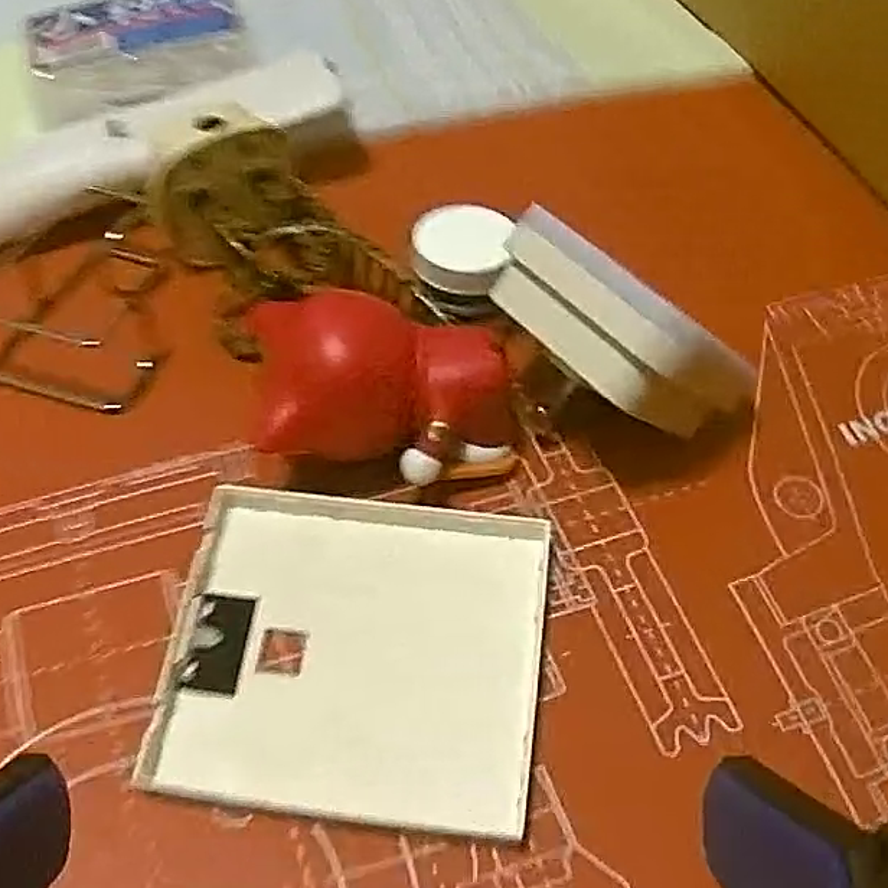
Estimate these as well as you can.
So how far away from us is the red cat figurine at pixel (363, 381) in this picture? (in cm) 26.8
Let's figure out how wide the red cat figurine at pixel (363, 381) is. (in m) 0.039
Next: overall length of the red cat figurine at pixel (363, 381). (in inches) 2.6
